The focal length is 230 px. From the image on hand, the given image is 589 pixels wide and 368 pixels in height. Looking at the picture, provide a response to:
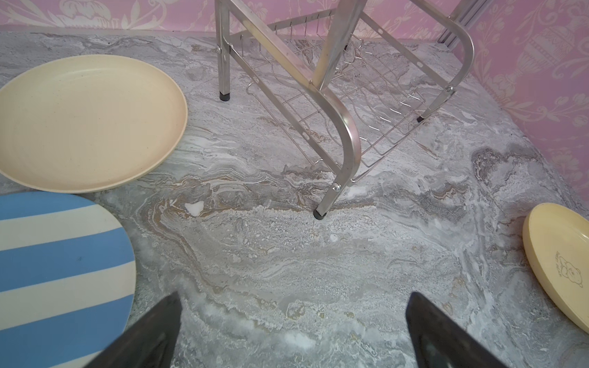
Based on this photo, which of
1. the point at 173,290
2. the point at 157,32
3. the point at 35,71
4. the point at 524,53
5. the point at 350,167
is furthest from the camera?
the point at 524,53

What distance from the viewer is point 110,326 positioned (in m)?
0.21

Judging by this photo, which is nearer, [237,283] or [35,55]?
[237,283]

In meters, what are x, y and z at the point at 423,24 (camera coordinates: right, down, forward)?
(0.356, -0.414, 0.625)

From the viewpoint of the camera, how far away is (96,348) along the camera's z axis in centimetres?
20.4

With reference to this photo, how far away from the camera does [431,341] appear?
8.3 centimetres

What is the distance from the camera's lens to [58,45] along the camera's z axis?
33.5cm

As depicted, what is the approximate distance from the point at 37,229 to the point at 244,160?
0.720ft

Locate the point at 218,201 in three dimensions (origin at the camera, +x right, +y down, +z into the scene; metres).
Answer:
(-0.095, 0.020, 0.293)

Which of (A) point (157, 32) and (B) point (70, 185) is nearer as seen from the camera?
(B) point (70, 185)

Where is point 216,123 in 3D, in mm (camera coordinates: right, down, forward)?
(-117, -86, 345)

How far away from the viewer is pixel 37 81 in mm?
281

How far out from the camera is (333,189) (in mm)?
254

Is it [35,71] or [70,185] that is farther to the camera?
[35,71]

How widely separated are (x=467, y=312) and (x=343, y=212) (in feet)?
0.65

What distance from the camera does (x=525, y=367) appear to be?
0.30m

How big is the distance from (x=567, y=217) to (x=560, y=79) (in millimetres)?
318

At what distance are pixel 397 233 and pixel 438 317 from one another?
0.905 ft

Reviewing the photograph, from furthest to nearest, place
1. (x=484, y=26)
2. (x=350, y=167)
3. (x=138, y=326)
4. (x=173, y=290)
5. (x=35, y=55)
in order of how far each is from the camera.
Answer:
1. (x=484, y=26)
2. (x=35, y=55)
3. (x=173, y=290)
4. (x=350, y=167)
5. (x=138, y=326)

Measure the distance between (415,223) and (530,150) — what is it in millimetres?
408

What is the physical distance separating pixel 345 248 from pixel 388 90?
0.35 metres

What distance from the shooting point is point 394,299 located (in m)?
0.29

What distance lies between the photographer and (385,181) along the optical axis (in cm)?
37.4
